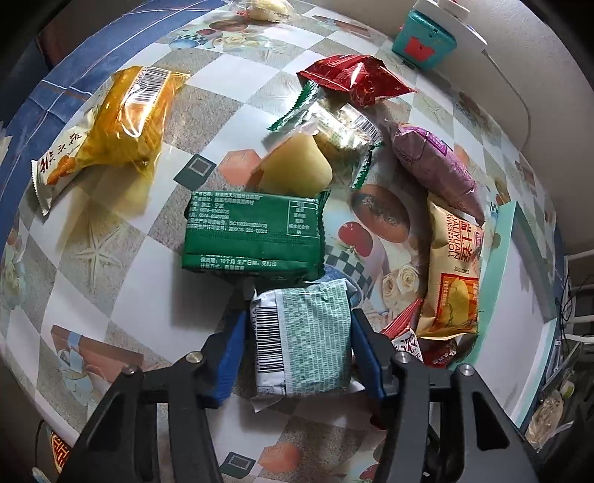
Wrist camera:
The direct distance between the pale green snack packet seen at x=304, y=338 and the dark green packet seen at x=252, y=233 works out to 5.7 cm.
The distance between the lens and the pale green snack packet seen at x=304, y=338 is 10.5 cm.
The distance between the camera and the red packet seen at x=352, y=75 comes out to 13.1 cm.
The yellow jelly cup seen at x=297, y=168 sits 11.6 cm from the camera.
The distance between the camera and the spot at x=313, y=76 comes out to 15.3 cm.
The camera sees the spot at x=234, y=135 at a depth of 14.1 cm.
